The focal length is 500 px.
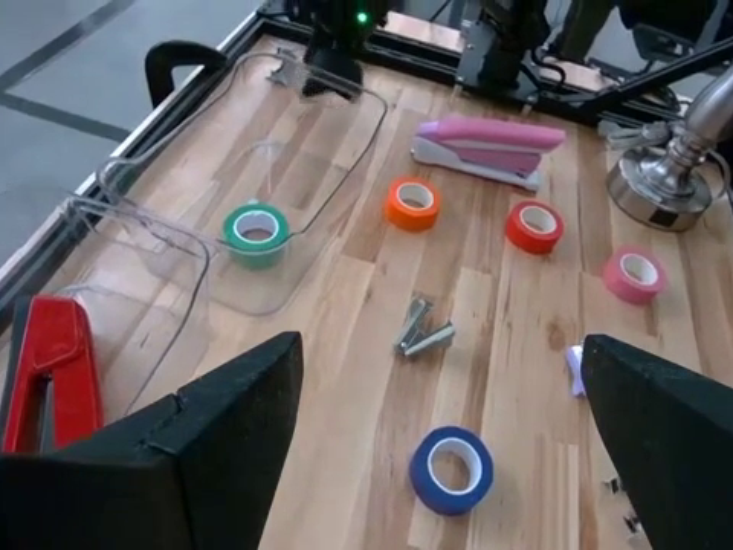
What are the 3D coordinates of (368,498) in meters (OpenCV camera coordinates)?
(0.002, 0.171, 0.375)

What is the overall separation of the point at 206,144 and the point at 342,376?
339 mm

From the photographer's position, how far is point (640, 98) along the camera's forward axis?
0.734 meters

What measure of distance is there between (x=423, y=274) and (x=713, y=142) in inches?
14.90

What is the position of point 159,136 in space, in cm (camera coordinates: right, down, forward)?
(-23.8, -15.9, 58.6)

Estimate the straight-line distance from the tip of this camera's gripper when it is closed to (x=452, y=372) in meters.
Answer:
0.354

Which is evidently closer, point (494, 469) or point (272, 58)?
point (494, 469)

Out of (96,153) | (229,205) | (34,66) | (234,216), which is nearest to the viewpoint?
(234,216)

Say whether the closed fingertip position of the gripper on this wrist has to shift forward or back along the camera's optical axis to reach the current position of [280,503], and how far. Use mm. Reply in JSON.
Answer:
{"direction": "forward", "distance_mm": 258}

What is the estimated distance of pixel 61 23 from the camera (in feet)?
7.481

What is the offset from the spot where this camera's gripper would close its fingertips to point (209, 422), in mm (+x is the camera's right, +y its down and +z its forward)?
(-38, 0, -41)

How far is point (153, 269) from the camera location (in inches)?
18.95

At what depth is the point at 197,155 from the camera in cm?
58.6

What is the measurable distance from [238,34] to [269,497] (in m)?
0.772

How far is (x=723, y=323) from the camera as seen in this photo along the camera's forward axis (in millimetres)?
523

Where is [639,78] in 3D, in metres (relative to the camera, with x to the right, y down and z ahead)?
(0.392, -0.283, 0.682)

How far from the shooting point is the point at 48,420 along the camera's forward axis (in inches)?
13.54

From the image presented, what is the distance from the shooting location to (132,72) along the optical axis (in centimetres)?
211.7

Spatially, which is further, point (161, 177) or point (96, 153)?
point (96, 153)

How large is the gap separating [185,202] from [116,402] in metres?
0.225

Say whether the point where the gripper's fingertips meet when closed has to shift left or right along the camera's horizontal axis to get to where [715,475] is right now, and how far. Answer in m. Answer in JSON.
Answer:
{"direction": "right", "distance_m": 0.031}

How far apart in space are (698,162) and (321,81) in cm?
46.6

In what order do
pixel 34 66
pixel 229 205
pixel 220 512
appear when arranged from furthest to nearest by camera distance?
pixel 34 66 > pixel 229 205 > pixel 220 512

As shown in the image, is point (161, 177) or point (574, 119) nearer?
point (161, 177)

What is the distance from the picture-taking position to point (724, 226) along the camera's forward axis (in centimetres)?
62.9

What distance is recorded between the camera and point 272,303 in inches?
18.66

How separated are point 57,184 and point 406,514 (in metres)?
1.739
